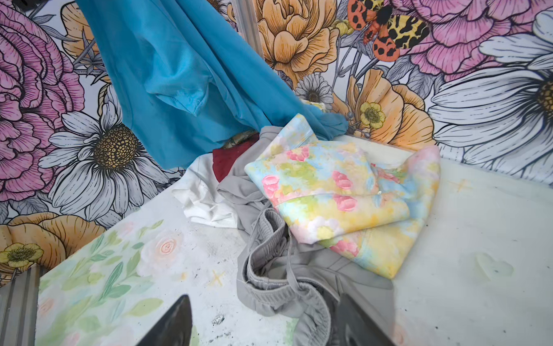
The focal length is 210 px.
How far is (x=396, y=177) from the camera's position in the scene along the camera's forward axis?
1.261 feet

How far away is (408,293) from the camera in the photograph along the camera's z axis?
260mm

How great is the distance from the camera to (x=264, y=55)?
650 mm

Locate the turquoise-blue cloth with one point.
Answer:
(172, 81)

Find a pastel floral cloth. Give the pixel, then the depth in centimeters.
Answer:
[342,189], 30.8 centimeters

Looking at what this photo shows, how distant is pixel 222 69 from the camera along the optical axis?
1.129 feet

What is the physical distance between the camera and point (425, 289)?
26.0 centimetres

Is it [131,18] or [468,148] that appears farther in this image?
[468,148]

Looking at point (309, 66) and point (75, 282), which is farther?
point (309, 66)

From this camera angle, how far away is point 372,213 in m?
0.273

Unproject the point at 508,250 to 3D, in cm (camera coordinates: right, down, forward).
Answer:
(29.6, 9.3, 27.8)

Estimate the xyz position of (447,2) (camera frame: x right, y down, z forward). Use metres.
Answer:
(0.249, -0.233, 0.338)

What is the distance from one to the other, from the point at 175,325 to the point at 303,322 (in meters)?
0.218

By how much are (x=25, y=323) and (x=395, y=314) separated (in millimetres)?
601

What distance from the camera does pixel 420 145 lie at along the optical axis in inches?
18.20

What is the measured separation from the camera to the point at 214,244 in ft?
1.211

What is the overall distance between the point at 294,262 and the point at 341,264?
0.064 m

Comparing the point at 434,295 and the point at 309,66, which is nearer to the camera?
the point at 434,295

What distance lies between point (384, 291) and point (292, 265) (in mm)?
116
